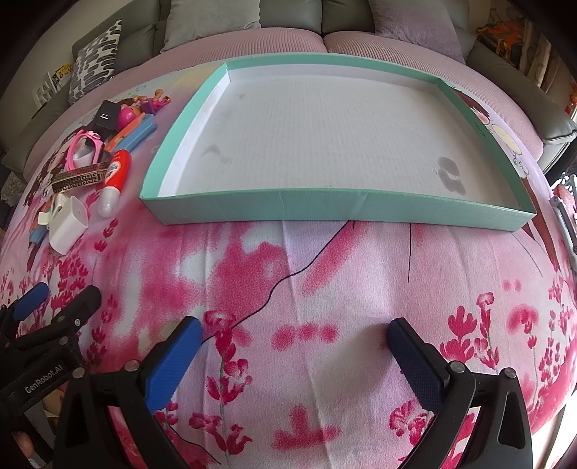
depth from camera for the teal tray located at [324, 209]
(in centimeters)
Approximately 11.8 centimeters.
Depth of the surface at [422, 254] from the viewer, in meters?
0.118 meters, roughly.
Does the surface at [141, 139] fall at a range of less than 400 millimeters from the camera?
yes
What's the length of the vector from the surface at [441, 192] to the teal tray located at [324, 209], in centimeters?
Roughly 9.9 centimeters in a straight line.
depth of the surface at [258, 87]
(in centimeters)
Approximately 20.3 centimeters.
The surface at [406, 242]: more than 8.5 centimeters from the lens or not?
yes
